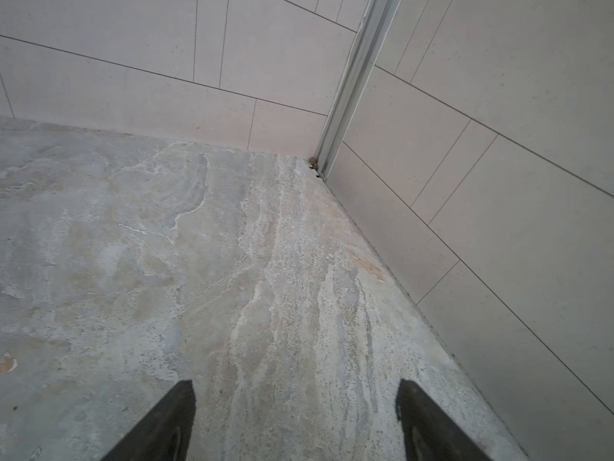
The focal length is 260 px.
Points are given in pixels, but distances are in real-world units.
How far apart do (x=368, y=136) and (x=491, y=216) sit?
21.7 centimetres

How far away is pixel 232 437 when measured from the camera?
150 mm

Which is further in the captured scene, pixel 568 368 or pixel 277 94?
pixel 277 94

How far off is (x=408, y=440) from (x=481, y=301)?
0.840ft

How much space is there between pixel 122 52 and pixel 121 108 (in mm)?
63

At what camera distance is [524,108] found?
26.0 centimetres

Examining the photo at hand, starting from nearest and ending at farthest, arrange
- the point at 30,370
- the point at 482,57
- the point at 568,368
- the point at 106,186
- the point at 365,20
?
the point at 30,370
the point at 568,368
the point at 106,186
the point at 482,57
the point at 365,20

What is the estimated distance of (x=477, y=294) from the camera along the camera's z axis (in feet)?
0.943

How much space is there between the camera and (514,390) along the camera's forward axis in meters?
0.256

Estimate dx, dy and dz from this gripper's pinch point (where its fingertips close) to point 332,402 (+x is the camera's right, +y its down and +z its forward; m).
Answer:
(0.023, 0.063, 0.094)

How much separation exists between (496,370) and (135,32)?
0.555 meters

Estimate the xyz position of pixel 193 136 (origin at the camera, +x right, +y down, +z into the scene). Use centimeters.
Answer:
(-18.0, -13.8, 40.9)

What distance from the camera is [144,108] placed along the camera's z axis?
366 millimetres

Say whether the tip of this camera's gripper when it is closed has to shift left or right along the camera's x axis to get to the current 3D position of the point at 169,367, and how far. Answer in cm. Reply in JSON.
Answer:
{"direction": "left", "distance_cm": 8.8}

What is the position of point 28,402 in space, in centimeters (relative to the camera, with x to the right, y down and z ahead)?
(-15.3, 8.8, 13.0)

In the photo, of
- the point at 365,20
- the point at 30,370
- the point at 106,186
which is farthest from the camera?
the point at 365,20

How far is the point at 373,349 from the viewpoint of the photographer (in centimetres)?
23.3

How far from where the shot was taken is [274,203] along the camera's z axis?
14.05 inches

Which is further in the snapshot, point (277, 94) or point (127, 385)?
point (277, 94)

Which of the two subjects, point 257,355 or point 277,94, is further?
point 277,94

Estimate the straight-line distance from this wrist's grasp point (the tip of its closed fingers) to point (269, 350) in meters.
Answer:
0.114

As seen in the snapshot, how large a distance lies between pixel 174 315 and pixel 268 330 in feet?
0.245

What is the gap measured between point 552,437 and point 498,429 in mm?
58

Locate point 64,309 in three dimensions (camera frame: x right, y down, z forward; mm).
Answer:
(-169, 51, 170)

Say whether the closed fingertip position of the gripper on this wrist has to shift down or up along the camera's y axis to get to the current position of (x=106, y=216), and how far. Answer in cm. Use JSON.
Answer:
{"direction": "up", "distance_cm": 6.8}

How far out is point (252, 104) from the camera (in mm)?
423

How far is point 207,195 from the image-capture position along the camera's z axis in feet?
1.043
